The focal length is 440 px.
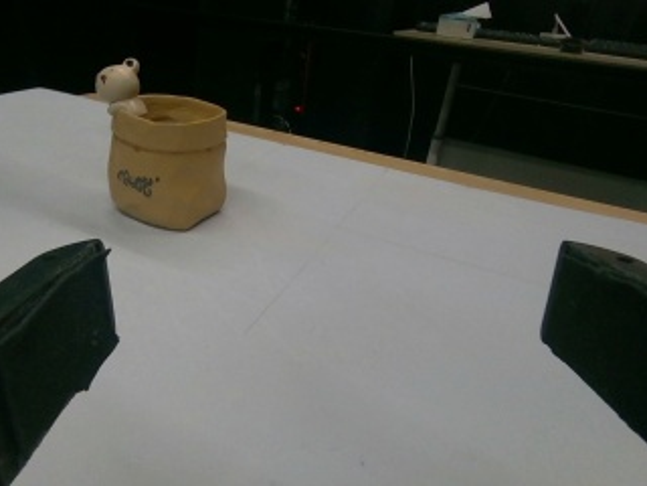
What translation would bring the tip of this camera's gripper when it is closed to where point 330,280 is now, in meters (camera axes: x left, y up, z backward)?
(-0.004, -0.017, -0.164)

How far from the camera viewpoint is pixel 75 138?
43.7 cm

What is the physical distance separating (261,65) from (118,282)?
1827 millimetres

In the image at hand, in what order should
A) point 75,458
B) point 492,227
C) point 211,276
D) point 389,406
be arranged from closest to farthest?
point 75,458 → point 389,406 → point 211,276 → point 492,227

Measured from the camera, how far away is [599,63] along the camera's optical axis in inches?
38.28

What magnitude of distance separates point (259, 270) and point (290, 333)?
0.060 m

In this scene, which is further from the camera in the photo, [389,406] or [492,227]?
[492,227]

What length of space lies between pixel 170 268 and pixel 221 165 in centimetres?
8.7

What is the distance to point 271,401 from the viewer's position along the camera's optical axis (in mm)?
191

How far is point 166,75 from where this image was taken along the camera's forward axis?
1431mm

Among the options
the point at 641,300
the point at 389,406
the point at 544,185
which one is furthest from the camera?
the point at 544,185

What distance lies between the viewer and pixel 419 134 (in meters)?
1.753

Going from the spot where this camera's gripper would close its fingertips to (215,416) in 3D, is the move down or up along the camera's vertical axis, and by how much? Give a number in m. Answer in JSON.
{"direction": "down", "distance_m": 0.066}

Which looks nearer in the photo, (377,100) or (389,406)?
(389,406)

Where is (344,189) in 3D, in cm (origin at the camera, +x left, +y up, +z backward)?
(-1.8, 4.9, -40.4)

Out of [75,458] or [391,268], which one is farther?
[391,268]

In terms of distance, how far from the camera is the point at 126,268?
0.853ft

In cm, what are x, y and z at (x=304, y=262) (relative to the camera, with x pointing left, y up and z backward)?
(1.3, -1.3, -29.1)

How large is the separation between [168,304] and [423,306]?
14.7cm

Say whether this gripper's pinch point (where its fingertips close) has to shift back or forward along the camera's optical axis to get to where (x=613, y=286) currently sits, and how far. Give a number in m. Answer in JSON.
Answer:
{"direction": "back", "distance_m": 0.033}

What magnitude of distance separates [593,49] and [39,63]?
1.603 metres

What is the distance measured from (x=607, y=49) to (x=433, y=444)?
142.7 cm

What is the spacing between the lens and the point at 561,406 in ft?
0.702

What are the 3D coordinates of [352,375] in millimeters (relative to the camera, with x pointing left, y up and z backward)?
(-14, -63, -211)

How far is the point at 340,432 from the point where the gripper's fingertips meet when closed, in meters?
0.101

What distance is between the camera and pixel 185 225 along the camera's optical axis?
0.301 m

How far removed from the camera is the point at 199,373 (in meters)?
0.198
